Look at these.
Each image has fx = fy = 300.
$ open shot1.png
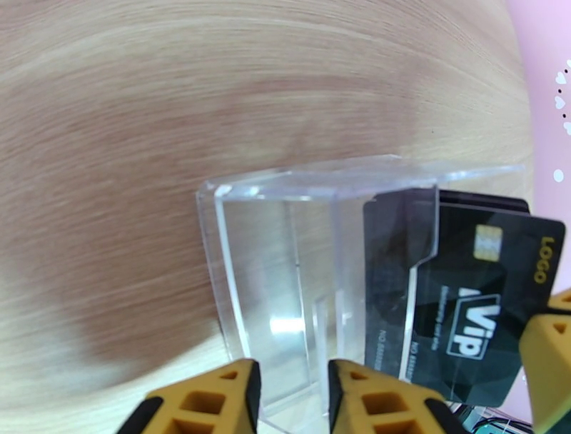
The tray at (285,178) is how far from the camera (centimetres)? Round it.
10
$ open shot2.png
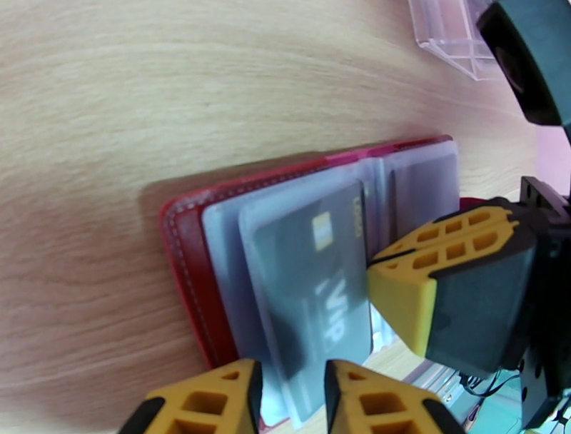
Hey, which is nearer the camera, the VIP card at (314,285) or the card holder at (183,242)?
card holder
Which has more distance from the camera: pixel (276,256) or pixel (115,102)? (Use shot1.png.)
pixel (276,256)
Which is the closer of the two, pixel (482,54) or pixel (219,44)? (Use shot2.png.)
pixel (219,44)
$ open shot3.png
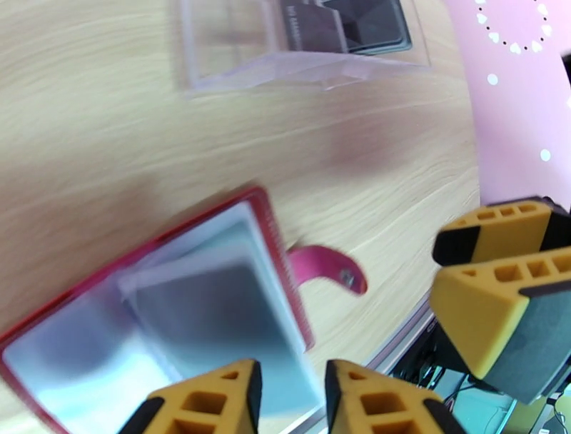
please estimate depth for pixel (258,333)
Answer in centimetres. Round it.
14
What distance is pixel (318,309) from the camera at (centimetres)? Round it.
18
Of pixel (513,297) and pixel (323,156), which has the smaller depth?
pixel (513,297)
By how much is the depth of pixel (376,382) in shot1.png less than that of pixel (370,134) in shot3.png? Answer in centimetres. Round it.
13
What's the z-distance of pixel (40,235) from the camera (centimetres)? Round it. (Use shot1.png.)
7
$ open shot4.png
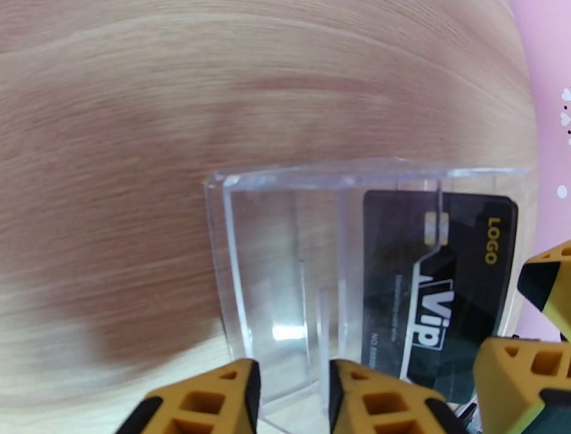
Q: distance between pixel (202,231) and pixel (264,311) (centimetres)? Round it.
4
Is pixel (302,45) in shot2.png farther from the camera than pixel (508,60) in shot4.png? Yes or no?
no
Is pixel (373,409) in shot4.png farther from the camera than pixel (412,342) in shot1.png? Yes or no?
no
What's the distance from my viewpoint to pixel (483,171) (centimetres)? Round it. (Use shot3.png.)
49
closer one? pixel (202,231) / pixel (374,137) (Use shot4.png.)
pixel (202,231)
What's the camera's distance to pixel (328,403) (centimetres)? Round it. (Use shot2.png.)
8
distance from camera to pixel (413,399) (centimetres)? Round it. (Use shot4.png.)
6
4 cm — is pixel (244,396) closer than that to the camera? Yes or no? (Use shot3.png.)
no
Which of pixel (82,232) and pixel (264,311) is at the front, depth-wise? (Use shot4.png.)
pixel (82,232)
